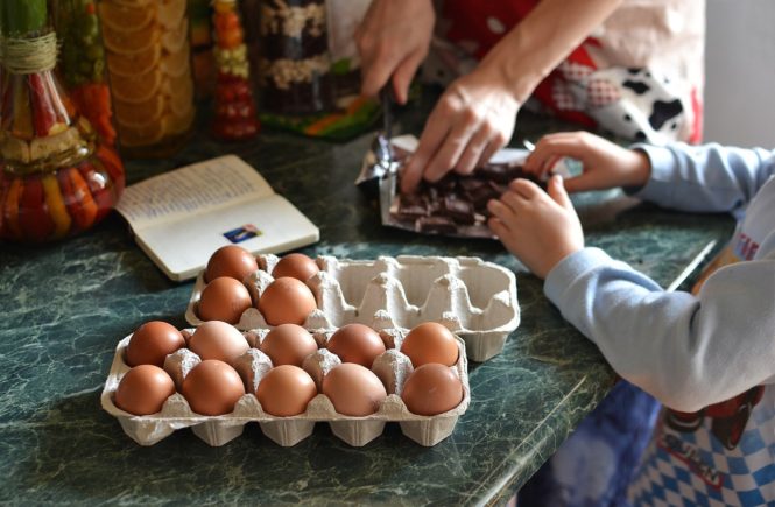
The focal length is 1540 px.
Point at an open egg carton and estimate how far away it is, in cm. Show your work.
Location: (287, 427)
Edges: (101, 402), (469, 395)
Span in pixels = sqrt((469 - 101)^2 + (402 - 395)^2) = 368 px
Physical span: about 25.4 cm
Depth = focal length * physical span / span in pixels = 1540 * 25.4 / 368 = 106.3 cm
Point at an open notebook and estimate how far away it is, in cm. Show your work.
Location: (210, 216)
Edges: (121, 213), (303, 216)
Span in pixels = sqrt((303 - 121)^2 + (216 - 213)^2) = 182 px
Physical span: about 15.8 cm
Depth = focal length * physical span / span in pixels = 1540 * 15.8 / 182 = 133.7 cm
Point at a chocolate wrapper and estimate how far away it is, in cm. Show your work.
Location: (451, 196)
Edges: (381, 210), (565, 170)
Span in pixels = sqrt((565 - 381)^2 + (210 - 170)^2) = 188 px
Physical span: about 16.3 cm
Depth = focal length * physical span / span in pixels = 1540 * 16.3 / 188 = 133.5 cm
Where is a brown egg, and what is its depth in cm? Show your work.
Location: (353, 389)
Edges: (324, 377), (381, 402)
Span in pixels = sqrt((381 - 324)^2 + (402 - 377)^2) = 62 px
Physical span: about 4.3 cm
Depth = focal length * physical span / span in pixels = 1540 * 4.3 / 62 = 106.8 cm
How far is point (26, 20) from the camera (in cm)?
119.7
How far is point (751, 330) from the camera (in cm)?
109.2
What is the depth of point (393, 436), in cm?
108.3
